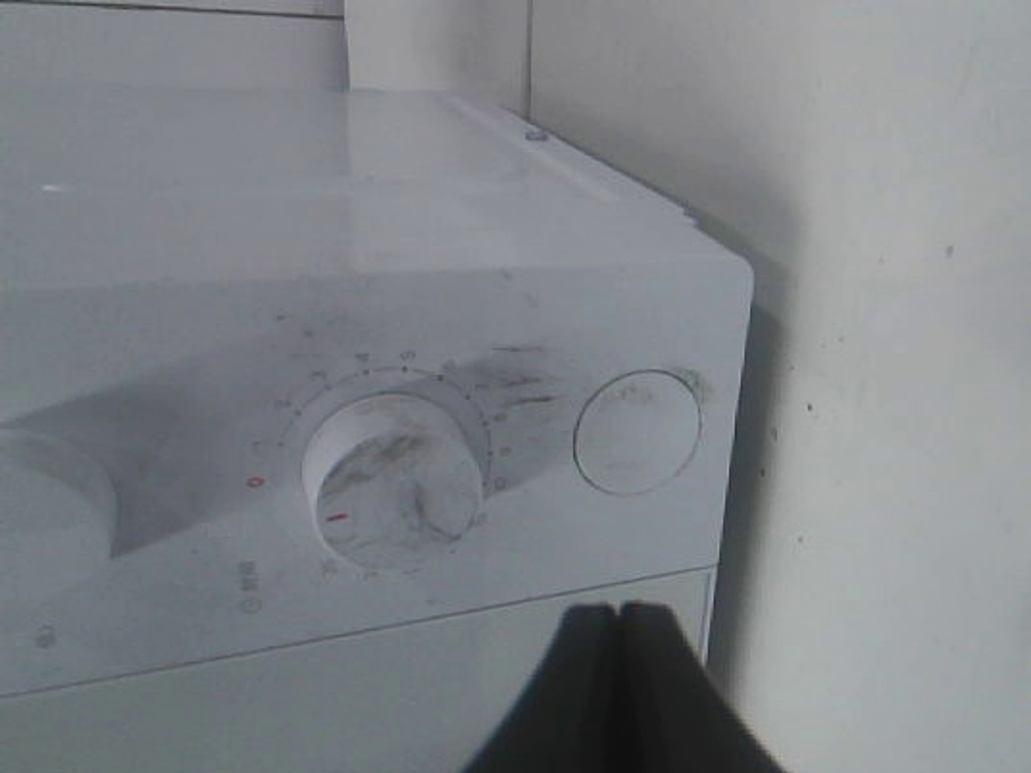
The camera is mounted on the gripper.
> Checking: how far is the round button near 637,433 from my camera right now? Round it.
approximately 25 cm
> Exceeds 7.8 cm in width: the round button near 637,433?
no
